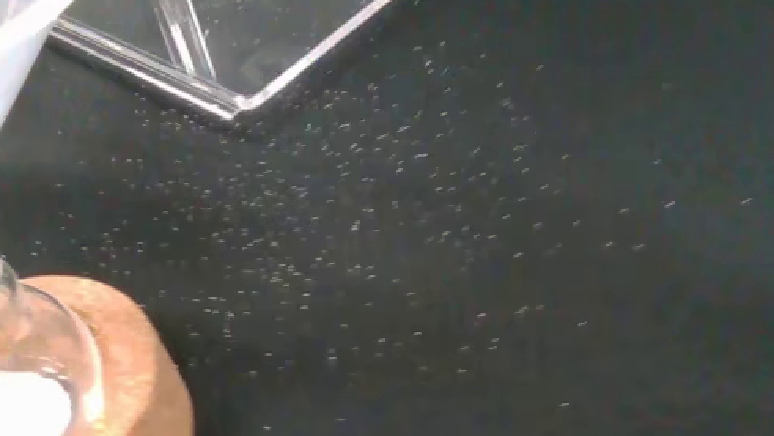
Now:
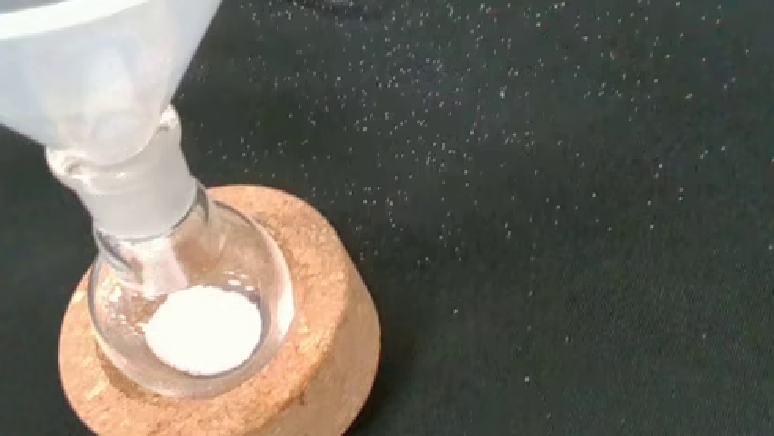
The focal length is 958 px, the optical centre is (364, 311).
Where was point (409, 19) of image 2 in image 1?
[286, 147]
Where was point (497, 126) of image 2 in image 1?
[344, 257]
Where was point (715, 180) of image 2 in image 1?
[526, 335]
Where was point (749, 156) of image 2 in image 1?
[560, 317]
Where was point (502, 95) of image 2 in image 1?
[354, 228]
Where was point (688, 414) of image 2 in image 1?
out of view
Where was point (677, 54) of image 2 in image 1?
[515, 215]
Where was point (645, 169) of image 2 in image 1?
[467, 316]
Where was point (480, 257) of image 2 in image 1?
[302, 378]
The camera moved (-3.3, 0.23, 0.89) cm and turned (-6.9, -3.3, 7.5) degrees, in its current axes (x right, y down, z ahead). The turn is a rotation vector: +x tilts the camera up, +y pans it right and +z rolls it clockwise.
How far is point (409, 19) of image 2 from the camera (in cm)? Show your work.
In image 1: (286, 147)
Lens distortion: small
Without the rotation = (286, 147) rotated by (6.9, 3.3, -7.5) degrees = (311, 35)
Parallax in x = 311 − 409 = -98 px
Pixels from centre = 311 − 364 = -53 px
Depth = (focal length × move right − pixels from centre × move ahead) ÷ parallax = (958 × (-3.3) − (-53) × 0.89) ÷ (-98) = (-3161.4 − (-47.17)) ÷ (-98) = -3114.23 ÷ (-98) = 31.8 cm
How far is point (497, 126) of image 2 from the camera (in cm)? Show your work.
In image 1: (344, 257)
Lens distortion: small
Without the rotation = (344, 257) rotated by (6.9, 3.3, -7.5) degrees = (385, 140)
Parallax in x = 385 − 497 = -112 px
Pixels from centre = 385 − 364 = 21 px
Depth = (focal length × move right − pixels from centre × move ahead) ÷ parallax = (958 × (-3.3) − 21 × 0.89) ÷ (-112) = (-3161.4 − 18.69) ÷ (-112) = -3180.09 ÷ (-112) = 28.4 cm
